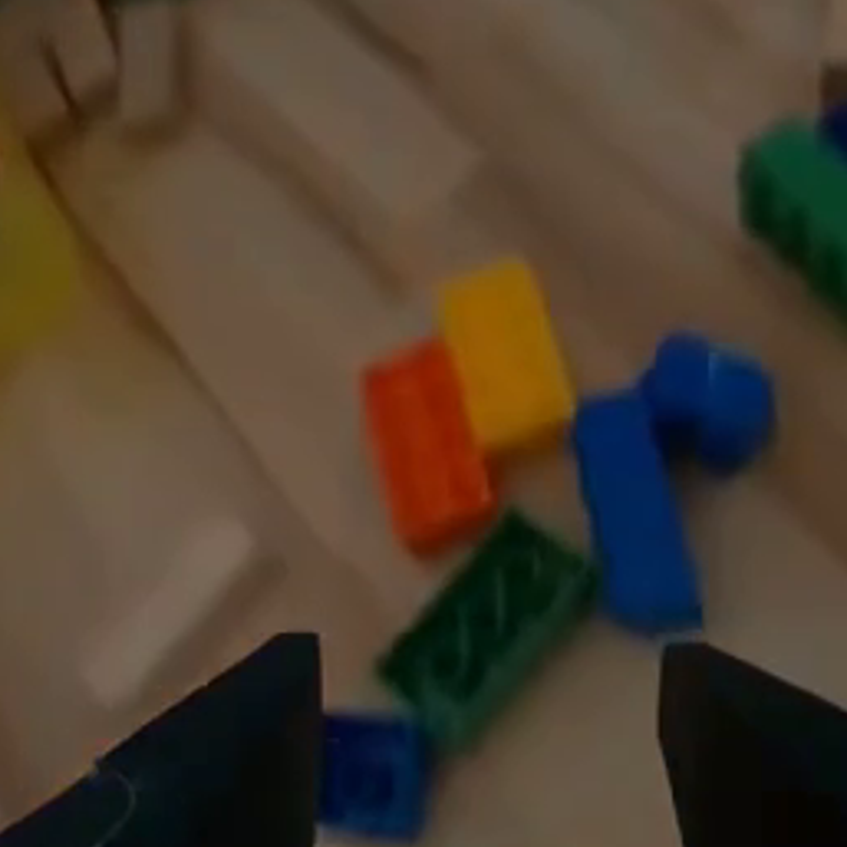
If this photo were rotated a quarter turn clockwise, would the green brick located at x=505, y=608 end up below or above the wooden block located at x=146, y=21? below
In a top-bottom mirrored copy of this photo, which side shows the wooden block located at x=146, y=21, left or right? left
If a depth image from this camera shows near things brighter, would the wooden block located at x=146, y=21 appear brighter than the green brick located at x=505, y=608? no
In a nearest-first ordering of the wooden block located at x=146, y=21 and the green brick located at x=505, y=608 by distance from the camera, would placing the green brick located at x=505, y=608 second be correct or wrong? wrong
